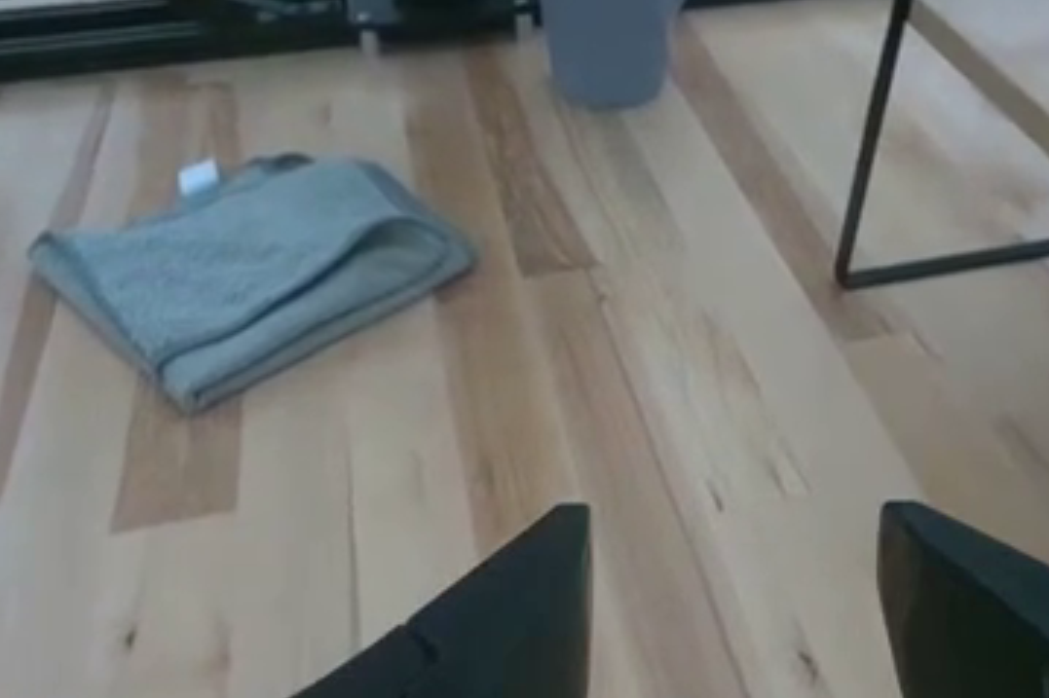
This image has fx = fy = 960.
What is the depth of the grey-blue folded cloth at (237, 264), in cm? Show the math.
True size ≈ 16.5 cm
Edges: (99, 334), (402, 182)
Size in the image = √((402 − 99)² + (334 − 182)²) = 339 px
Distance from the camera = focal length × true size / size in the image = 960 × 16.5 / 339 = 46.7 cm
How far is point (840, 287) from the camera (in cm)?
47.2
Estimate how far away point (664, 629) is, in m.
0.333
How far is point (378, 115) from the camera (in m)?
0.591
